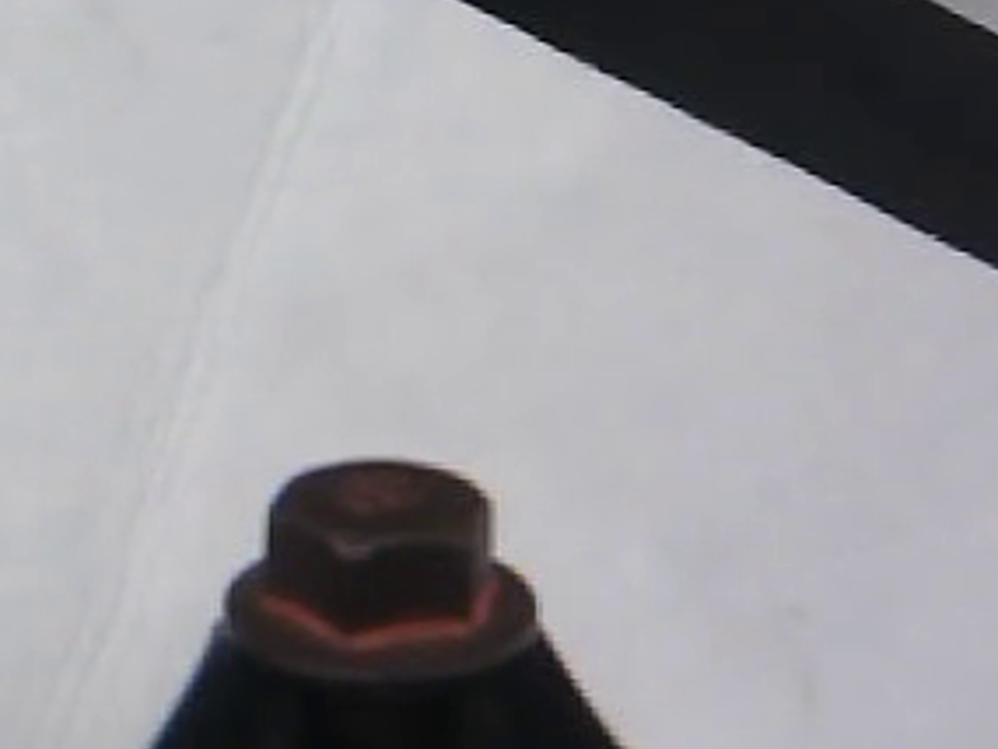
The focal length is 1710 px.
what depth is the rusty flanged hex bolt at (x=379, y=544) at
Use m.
0.108 m
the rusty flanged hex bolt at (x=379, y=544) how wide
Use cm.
1.5 cm
